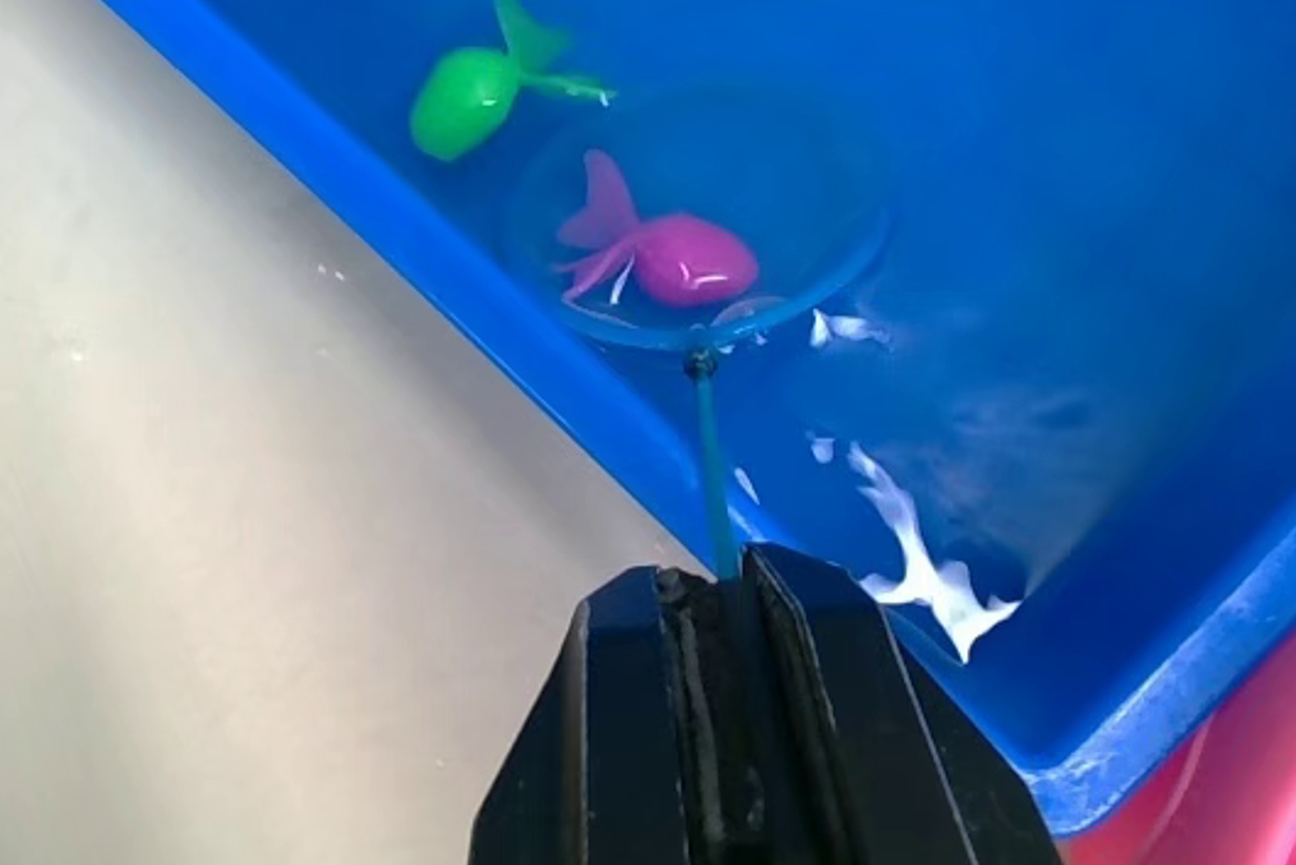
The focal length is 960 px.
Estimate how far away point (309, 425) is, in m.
0.219
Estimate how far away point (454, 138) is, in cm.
18.9
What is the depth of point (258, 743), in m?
0.217
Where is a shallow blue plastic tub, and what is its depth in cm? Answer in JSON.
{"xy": [1137, 385], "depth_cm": 17.4}
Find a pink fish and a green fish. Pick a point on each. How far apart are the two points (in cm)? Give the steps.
Pink fish: pixel (684, 260), depth ≈ 17.7 cm
Green fish: pixel (474, 84), depth ≈ 18.2 cm
Offset in the image plane ≈ 5.3 cm
Depth offset = 18.2 - 17.7 = 0.5 cm
Distance = sqrt(offset in the image plane^2 + depth offset^2) = sqrt(5.3^2 + 0.5^2) = 5.3 cm
